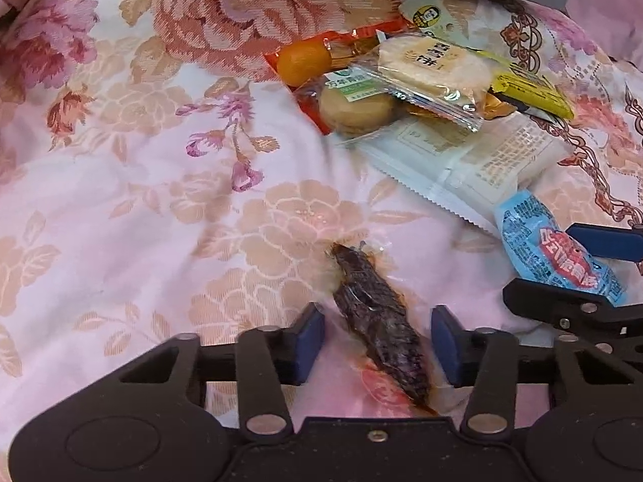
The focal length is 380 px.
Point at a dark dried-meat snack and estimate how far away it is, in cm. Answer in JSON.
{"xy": [381, 322], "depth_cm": 14.2}
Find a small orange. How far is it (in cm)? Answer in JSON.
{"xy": [303, 62], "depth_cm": 22.0}
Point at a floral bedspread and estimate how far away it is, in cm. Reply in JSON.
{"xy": [122, 191], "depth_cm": 16.3}
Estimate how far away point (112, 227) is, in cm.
14.8
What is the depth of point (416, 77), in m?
0.20
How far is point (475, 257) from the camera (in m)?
0.19
